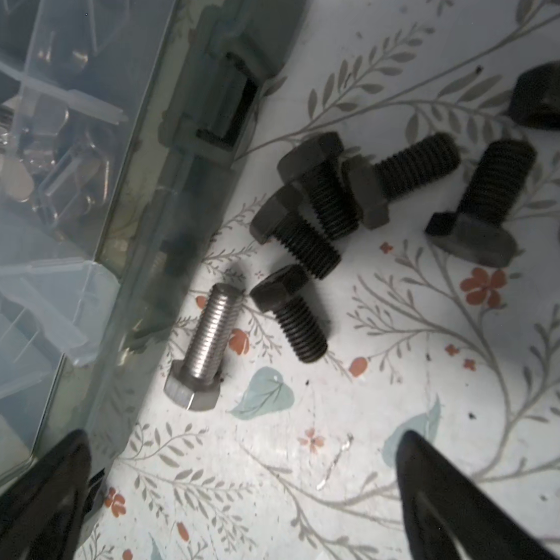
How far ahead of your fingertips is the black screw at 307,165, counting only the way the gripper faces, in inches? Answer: 2.2 in.
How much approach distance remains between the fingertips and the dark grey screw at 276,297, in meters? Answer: 0.043 m.
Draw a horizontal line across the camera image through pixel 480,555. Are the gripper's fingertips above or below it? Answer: Above.
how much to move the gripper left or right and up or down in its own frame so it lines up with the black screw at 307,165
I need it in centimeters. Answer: 2.3 cm to the right, 6.1 cm up.
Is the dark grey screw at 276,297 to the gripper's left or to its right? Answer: Right.
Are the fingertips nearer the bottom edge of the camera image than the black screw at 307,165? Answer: Yes.
